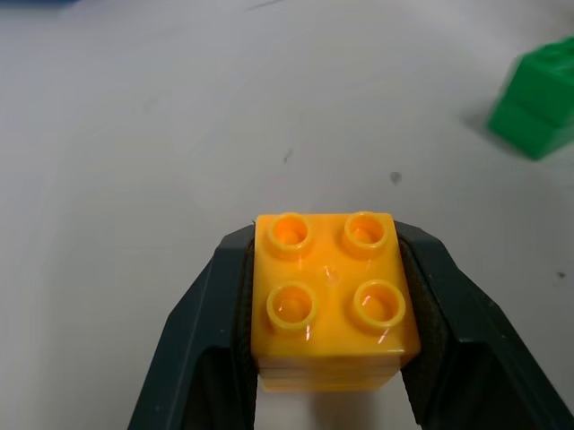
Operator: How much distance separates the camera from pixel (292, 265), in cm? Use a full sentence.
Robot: From the lens, pixel (292, 265) is about 7.9 cm away.
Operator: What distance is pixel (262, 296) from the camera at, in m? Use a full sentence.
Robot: Pixel (262, 296) lies at roughly 0.075 m from the camera.
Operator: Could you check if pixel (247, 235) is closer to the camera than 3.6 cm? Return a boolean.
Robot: false
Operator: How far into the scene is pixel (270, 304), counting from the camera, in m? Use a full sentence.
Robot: Pixel (270, 304) has a depth from the camera of 0.070 m.
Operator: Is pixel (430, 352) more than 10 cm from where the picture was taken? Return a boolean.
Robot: false
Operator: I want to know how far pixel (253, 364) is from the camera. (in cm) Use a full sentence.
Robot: The depth of pixel (253, 364) is 7.1 cm.
